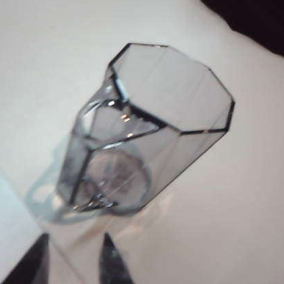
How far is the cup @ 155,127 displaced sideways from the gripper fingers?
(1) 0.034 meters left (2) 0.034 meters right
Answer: 2
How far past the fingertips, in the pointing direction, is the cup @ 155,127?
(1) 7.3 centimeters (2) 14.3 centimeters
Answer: 1
